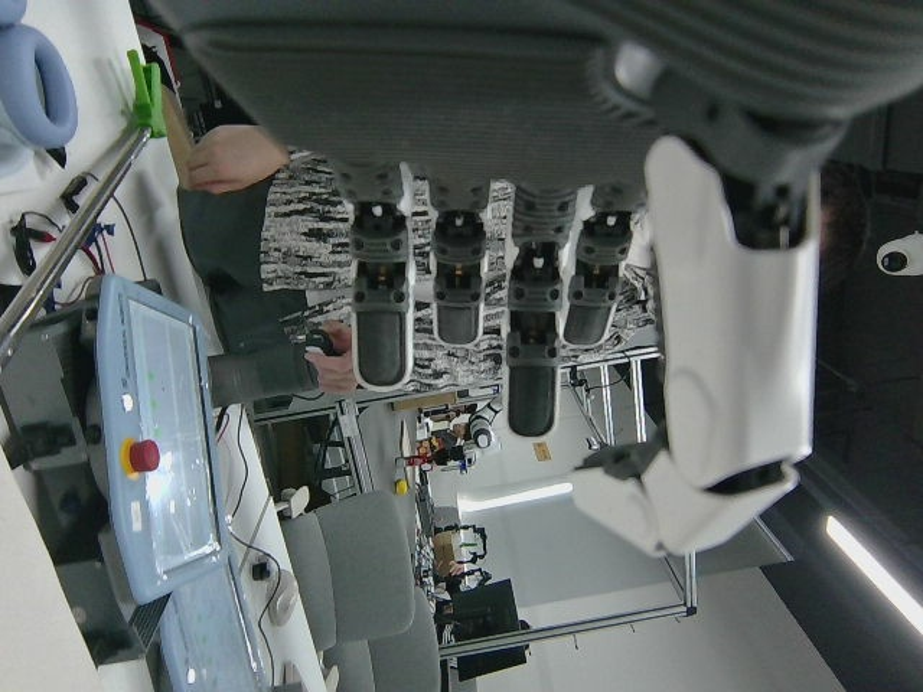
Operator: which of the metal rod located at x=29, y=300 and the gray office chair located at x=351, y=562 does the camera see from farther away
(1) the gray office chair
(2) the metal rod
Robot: (1)
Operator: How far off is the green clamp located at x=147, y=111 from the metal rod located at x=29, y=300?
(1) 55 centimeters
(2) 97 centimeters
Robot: (1)
